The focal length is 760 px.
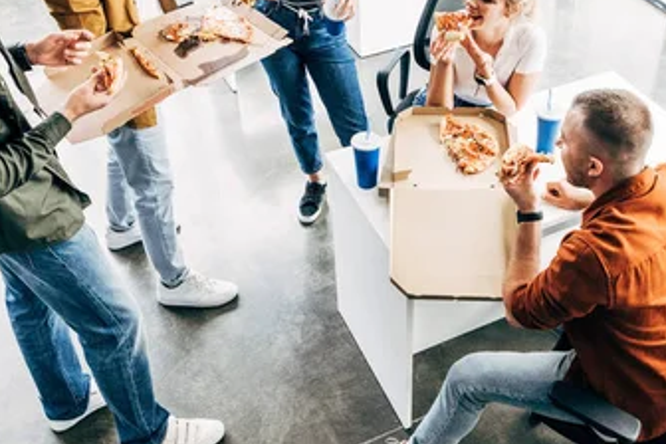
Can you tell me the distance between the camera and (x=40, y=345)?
254cm

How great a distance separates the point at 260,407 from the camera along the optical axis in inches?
112

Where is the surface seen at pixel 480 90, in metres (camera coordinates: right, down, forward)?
(0.55, -0.49, 2.77)

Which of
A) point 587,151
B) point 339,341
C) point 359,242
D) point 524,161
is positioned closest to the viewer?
point 587,151

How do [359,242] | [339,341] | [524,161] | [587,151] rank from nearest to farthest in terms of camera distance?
[587,151], [524,161], [359,242], [339,341]

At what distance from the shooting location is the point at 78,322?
7.35 feet

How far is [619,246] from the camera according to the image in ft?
5.40

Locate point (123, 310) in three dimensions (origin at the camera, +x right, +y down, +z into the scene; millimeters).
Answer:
(-585, 245, 2266)

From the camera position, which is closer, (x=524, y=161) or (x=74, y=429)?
(x=524, y=161)

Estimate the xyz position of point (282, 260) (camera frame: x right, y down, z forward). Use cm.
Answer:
(-21, 16, 340)

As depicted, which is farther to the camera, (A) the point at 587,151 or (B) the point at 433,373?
(B) the point at 433,373

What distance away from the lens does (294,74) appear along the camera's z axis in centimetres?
312

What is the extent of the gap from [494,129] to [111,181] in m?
1.69

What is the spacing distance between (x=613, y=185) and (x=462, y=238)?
490mm

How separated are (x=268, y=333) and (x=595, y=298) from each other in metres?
1.65

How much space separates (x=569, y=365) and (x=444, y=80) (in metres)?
1.11

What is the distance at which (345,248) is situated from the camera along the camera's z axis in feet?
8.74

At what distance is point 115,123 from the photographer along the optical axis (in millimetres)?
2380

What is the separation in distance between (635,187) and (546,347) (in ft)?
4.25

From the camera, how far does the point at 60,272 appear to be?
2.09 m

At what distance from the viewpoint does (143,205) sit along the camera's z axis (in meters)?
2.90

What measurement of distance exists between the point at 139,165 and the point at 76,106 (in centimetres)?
78

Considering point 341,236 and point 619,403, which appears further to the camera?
point 341,236
